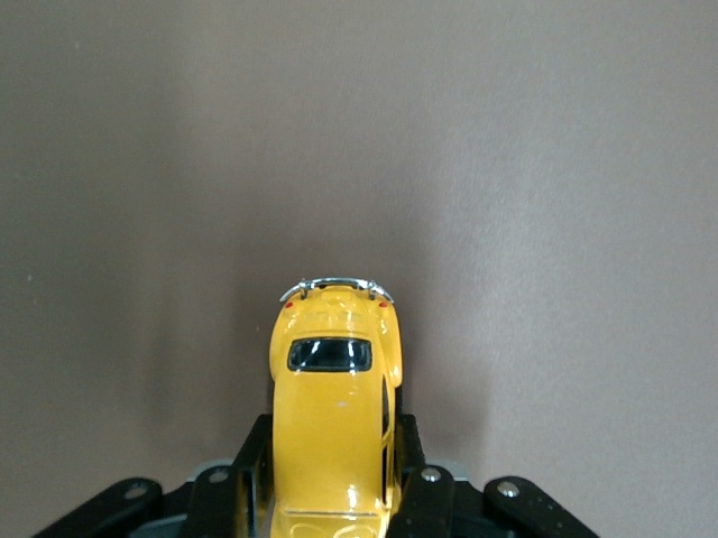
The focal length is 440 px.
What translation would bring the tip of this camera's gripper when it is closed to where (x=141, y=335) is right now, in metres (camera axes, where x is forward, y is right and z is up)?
(0.004, -0.075, 0.038)

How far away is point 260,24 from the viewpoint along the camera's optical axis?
0.533ft

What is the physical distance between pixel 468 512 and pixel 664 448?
0.094 m

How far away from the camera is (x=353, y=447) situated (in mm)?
126

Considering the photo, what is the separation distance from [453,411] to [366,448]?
4.6cm

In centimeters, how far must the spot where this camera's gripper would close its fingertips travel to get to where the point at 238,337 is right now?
5.3

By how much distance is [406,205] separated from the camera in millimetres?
159

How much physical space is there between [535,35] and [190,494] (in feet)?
0.608

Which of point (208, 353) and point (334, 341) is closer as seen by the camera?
point (334, 341)

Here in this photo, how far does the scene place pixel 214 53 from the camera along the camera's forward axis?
0.539 ft

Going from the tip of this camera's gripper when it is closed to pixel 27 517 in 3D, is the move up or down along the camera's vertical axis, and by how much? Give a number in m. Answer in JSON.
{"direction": "down", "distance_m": 0.035}

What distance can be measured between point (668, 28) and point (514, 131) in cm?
6.3

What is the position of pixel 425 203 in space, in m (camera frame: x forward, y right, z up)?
(0.159, 0.023, 0.026)

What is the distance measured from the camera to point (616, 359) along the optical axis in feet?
0.507

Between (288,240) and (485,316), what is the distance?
0.077m

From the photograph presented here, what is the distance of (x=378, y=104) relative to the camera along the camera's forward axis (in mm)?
160

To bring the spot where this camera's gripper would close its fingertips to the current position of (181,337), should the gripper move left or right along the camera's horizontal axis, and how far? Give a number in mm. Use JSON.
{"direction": "left", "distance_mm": 59}

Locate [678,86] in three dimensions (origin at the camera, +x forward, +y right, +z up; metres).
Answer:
(0.151, 0.111, 0.066)

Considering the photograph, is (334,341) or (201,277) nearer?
(334,341)

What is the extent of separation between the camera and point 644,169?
153 mm

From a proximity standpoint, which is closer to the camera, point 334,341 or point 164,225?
point 334,341

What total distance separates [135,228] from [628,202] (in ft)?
0.602

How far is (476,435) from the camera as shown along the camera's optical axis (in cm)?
15.9

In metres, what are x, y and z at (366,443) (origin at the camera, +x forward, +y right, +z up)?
(0.127, 0.001, -0.049)

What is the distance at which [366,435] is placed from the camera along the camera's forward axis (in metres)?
0.127
